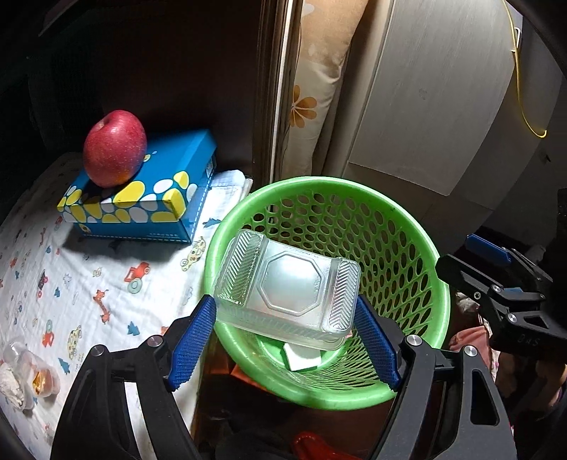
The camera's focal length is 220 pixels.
* **camera range to the blue tissue box located at (x=152, y=198):** 0.185 m
* **camera range to the red apple located at (x=115, y=152):** 0.162 m
* **camera range to the pale cabinet located at (x=436, y=106):** 0.346 m
* **camera range to the flowered cushion located at (x=312, y=106):** 0.499 m
* **camera range to pixel (x=118, y=328):** 0.183 m
* **camera range to pixel (x=260, y=64):** 0.205 m
* **pixel (x=327, y=137) camera depth:** 0.721 m
* **pixel (x=444, y=279) distance from viewpoint:** 0.115 m
